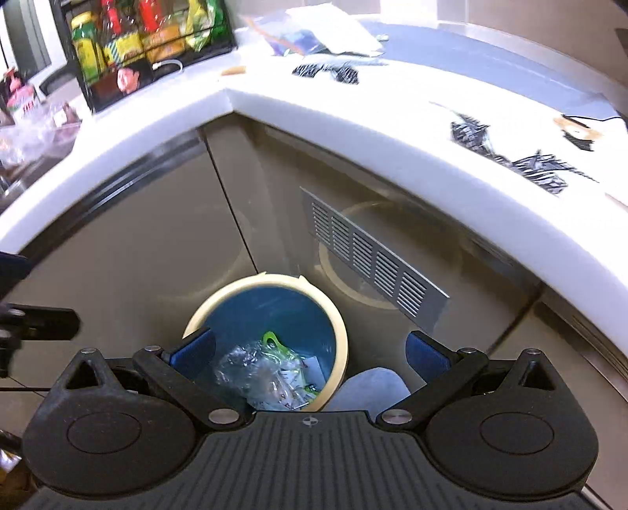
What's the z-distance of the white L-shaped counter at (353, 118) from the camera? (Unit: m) Approximately 0.195 metres.
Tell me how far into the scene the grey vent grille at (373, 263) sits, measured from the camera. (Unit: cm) About 33.3 centimetres.
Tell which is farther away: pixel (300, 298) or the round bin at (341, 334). Farther: pixel (300, 298)
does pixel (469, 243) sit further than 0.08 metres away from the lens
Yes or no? yes
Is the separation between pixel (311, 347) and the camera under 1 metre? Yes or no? yes
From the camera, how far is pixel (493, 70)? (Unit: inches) About 11.2 inches from the camera.
